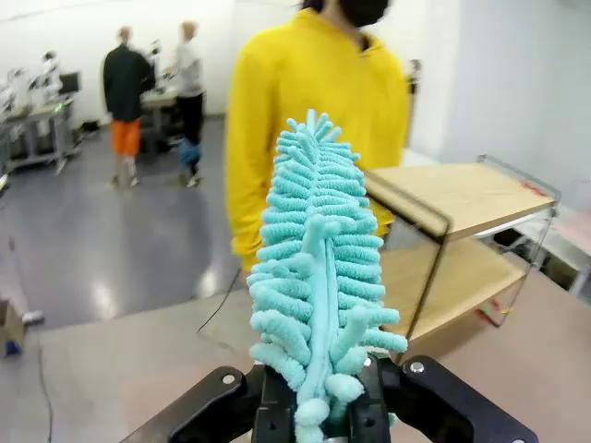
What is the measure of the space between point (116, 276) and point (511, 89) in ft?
10.545

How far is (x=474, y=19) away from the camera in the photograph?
1.625m

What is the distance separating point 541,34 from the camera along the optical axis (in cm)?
202.8

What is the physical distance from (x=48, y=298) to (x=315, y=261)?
7.558 ft

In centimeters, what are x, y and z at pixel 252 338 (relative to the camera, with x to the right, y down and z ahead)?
(-22.7, 58.9, 169.0)

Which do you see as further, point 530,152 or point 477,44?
point 530,152

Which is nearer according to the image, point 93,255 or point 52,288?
point 52,288

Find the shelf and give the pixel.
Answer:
[462, 232]

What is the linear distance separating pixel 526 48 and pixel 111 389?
363.9 cm

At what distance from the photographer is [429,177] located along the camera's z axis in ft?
1.706

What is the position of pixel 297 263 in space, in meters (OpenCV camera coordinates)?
(0.001, 0.014, 0.125)

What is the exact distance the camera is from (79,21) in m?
3.669

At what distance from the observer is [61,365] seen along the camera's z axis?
132.8cm

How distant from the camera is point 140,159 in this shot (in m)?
3.892

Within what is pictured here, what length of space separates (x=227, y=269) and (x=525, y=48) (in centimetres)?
292.2

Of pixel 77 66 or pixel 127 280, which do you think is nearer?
pixel 127 280

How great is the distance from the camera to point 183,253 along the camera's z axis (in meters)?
2.295

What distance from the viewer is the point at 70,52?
150.38 inches

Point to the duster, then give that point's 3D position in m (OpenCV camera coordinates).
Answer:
[319, 268], at (0.009, 0.016, 0.125)
